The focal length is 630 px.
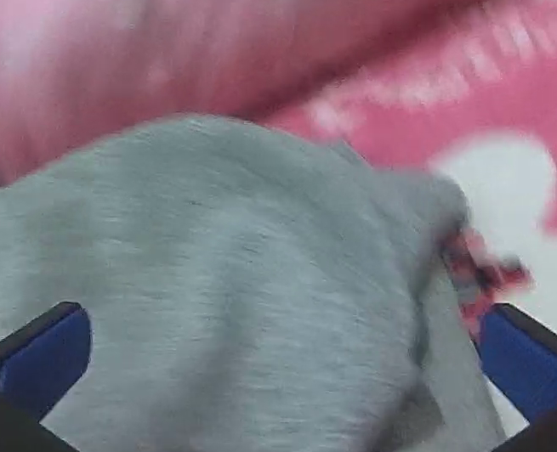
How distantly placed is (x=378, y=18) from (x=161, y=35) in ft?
0.51

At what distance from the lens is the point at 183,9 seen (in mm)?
411

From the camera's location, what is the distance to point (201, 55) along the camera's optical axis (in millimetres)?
426

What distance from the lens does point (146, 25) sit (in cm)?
41.4

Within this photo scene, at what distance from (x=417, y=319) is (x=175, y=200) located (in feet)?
0.40

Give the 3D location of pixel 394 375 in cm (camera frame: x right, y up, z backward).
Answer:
(4.3, -5.6, -23.1)

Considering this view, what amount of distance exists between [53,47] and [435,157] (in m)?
0.27

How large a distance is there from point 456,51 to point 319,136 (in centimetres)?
12.0

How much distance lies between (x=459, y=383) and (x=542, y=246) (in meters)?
0.08

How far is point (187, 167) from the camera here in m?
0.30

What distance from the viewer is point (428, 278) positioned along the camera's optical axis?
0.28m

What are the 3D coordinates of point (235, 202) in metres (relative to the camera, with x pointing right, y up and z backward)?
(-0.019, 0.011, -0.290)

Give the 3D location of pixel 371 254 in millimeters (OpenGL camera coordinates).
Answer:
(40, -12, -272)

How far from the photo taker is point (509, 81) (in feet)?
1.27

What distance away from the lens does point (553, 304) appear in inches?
10.02

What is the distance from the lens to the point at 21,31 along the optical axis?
0.41 metres

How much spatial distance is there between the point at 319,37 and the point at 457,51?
102 millimetres

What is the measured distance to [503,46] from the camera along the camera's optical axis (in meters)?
0.42
